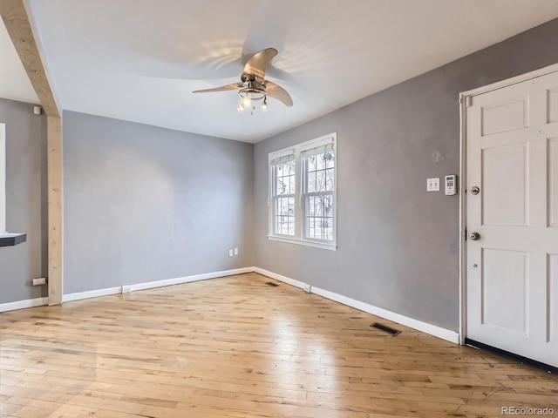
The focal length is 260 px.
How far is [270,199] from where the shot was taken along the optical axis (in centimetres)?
468

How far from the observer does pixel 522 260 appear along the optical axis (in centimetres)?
196

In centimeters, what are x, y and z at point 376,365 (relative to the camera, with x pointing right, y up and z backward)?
(73, -118, -196)

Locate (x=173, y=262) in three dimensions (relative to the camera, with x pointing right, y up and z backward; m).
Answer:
(-1.71, -0.87, -4.18)

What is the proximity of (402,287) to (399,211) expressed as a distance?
0.79 meters

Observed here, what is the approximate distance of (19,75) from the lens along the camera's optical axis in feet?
8.28

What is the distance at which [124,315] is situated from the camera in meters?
2.92

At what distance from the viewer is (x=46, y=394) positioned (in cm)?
164

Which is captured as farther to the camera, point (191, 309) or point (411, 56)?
point (191, 309)

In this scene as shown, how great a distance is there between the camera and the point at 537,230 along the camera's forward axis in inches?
74.4

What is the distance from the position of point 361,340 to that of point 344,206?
1.56 metres

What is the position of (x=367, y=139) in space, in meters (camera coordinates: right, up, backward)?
(1.04, 0.81, -3.03)

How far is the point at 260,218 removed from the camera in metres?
4.91

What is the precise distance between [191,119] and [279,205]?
1.97m

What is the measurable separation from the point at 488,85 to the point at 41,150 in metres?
4.79

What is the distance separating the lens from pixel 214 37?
77.4 inches

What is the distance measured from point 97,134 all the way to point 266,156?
2.56 meters

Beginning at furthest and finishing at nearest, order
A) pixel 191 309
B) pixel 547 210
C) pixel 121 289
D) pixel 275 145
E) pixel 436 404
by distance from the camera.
pixel 275 145
pixel 121 289
pixel 191 309
pixel 547 210
pixel 436 404

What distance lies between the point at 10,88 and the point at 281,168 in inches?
136

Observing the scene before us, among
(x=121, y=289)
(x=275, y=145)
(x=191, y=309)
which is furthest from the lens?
(x=275, y=145)

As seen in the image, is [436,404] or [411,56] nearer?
[436,404]

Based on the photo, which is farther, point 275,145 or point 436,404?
point 275,145

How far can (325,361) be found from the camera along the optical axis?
1.99m
